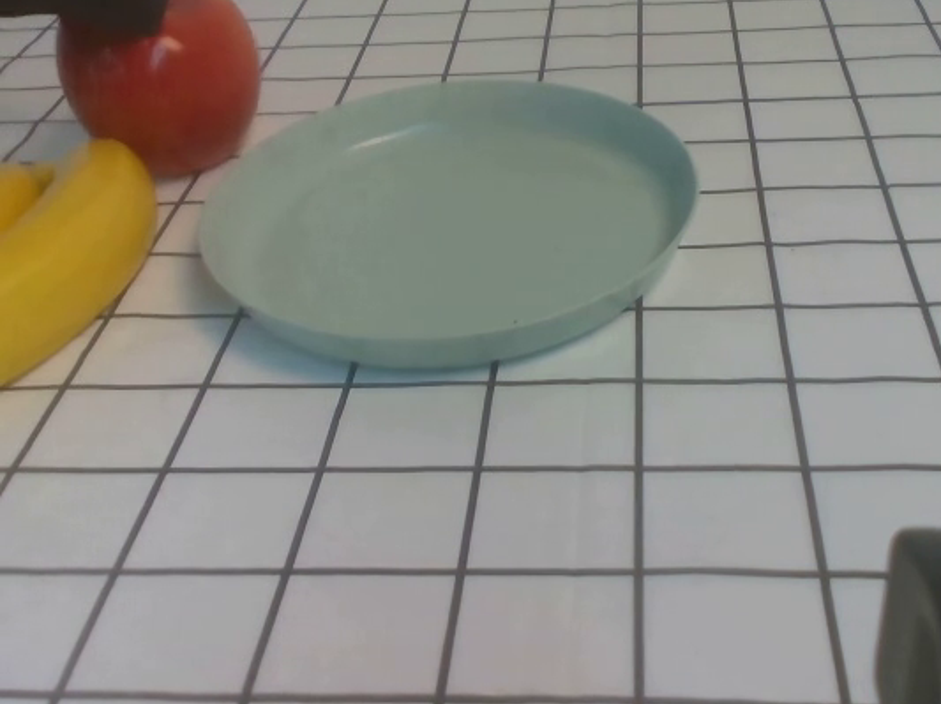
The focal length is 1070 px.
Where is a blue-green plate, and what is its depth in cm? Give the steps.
Position in the image: (442, 214)
Endpoints: (205, 263), (697, 187)
Apparent size = sqrt((697 - 205)^2 + (263 - 187)^2) = 498 px
True size: about 18.2 cm
Distance from the camera = focal length * true size / apparent size = 1070 * 18.2 / 498 = 39.1 cm
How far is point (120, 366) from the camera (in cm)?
36.6
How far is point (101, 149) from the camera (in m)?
0.414
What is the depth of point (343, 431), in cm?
33.4
